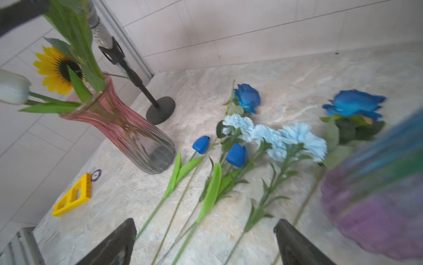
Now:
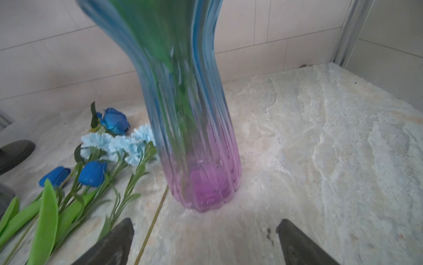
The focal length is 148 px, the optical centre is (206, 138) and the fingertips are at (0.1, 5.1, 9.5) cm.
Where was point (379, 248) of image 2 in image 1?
out of view
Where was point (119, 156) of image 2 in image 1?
[261, 145]
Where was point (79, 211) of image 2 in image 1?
[228, 185]
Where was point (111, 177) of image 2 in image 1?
[250, 161]
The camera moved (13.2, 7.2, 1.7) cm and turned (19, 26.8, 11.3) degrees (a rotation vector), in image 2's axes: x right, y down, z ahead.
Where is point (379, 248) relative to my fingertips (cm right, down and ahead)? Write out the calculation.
Match in image 1: out of view, so can't triangulate
Depth by eye ≈ 14.7 cm
Right of the camera ≈ 17.3 cm
Down from the camera ≈ 10.2 cm
Offset = (right, down, depth) − fingertips = (17.3, 10.2, 14.7) − (0.1, 5.1, 9.5) = (17.2, 5.1, 5.2) cm
Would the fingertips close on that exact spot? no
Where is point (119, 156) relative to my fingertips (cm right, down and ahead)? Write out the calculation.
Match in image 1: (261, 145)
Lens distortion: small
Corrected for the turn = (261, 145) rotated by (-19, -26.8, -11.3) degrees = (196, 191)
Disparity in x = 196 − 119 = 77 px
Pixels from centre = 196 − 206 = -10 px
Depth = (focal length × move right − pixels from centre × move ahead) / disparity = (148 × 13.2 − (-10) × 1.7) / 77 = (1953.6 − (-17)) / 77 = 1970.6 / 77 = 25.6 cm
Right of the camera ≈ -14.9 cm
Down from the camera ≈ 2.9 cm
Offset = (right, down, depth) − fingertips = (-14.9, 2.9, 25.6) − (0.1, 5.1, 9.5) = (-15.0, -2.2, 16.1) cm
Would the fingertips close on that exact spot? no
